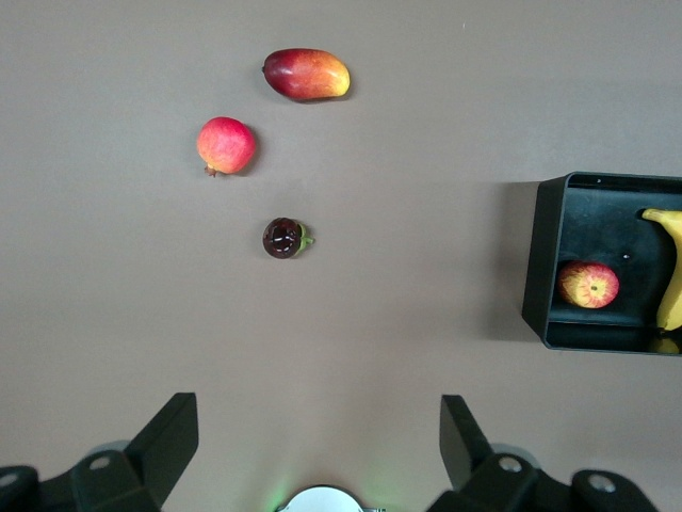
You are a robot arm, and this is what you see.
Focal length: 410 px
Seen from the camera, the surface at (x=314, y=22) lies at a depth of 60.3 cm.
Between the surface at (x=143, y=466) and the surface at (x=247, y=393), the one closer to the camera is the surface at (x=143, y=466).
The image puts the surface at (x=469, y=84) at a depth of 61.1 cm.
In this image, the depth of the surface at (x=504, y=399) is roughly 69.0 cm.
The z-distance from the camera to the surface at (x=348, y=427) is 70.7 cm.
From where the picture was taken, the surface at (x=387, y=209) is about 64.4 cm away.
